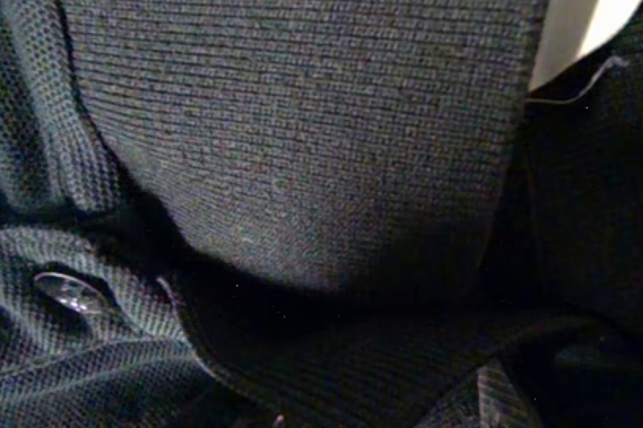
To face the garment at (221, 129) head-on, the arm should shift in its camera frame up.
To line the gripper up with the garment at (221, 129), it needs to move 2.7 centimeters to the left.
